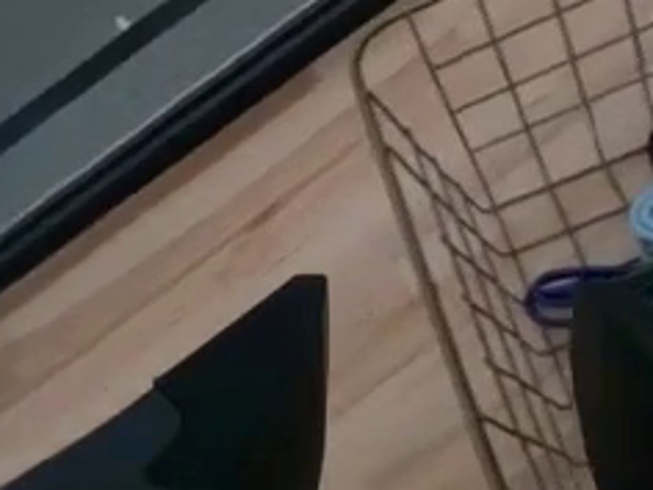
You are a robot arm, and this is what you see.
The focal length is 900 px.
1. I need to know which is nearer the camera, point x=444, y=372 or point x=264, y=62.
Point x=444, y=372
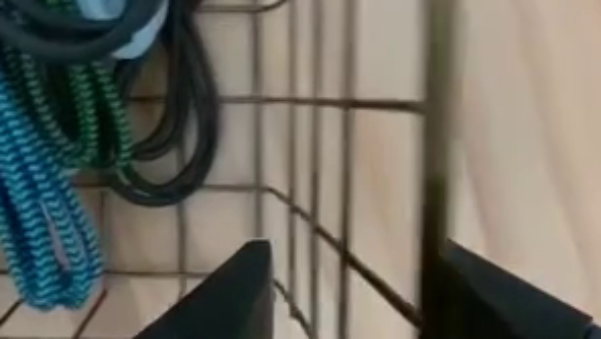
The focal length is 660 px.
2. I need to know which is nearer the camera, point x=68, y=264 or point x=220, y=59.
Point x=68, y=264
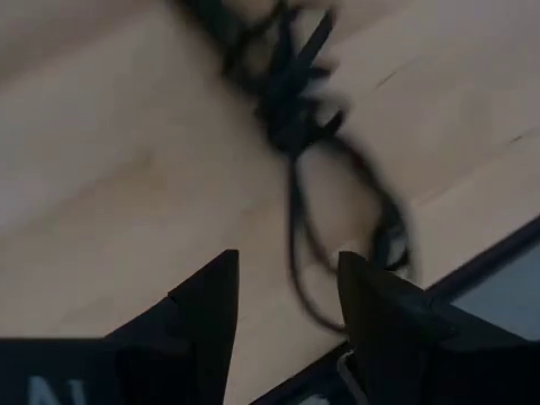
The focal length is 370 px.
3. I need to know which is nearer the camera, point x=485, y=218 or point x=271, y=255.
Point x=271, y=255
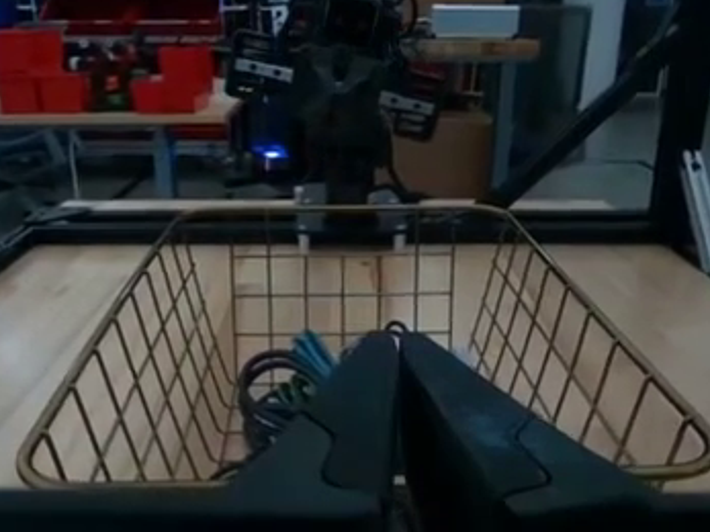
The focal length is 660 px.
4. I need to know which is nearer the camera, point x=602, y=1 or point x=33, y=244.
Point x=33, y=244
